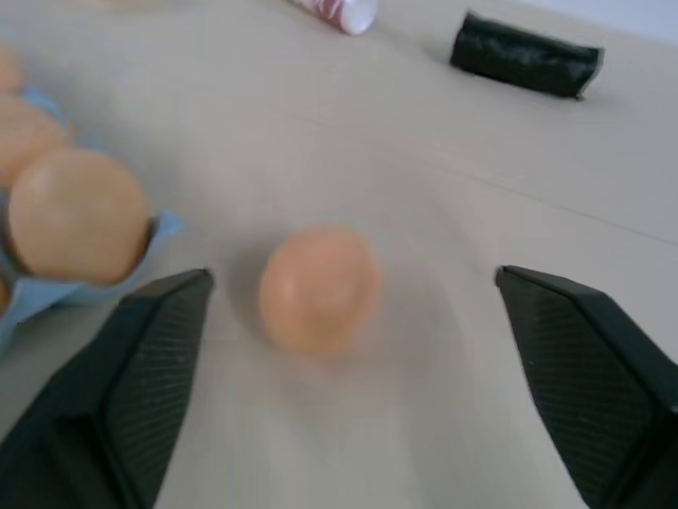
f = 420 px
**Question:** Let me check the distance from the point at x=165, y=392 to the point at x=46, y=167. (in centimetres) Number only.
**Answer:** 9

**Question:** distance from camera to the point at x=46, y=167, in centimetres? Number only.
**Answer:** 12

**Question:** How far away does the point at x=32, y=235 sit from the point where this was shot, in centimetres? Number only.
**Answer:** 12

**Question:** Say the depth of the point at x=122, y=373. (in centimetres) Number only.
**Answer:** 6

